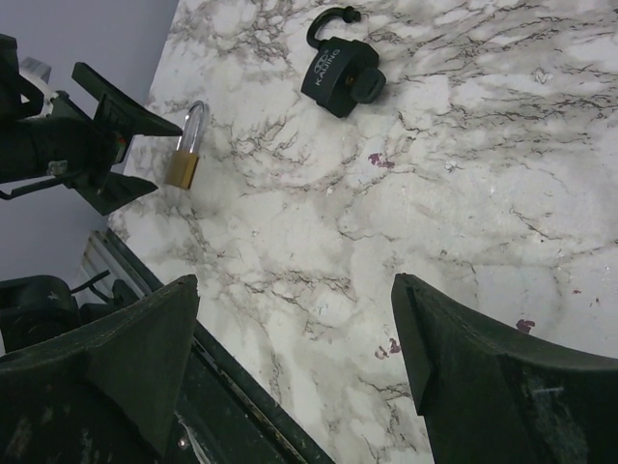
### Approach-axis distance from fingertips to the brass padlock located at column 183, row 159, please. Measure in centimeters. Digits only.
29.6

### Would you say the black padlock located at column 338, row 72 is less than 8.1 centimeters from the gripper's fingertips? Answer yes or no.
No.

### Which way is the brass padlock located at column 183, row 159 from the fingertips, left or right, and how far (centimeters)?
15.3 to the left

